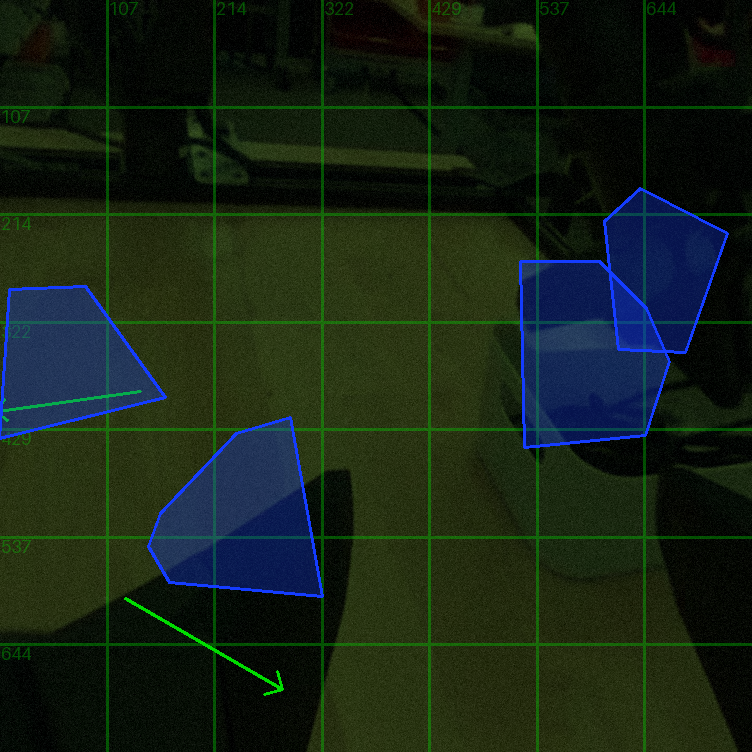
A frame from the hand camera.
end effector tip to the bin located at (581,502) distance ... 216 mm
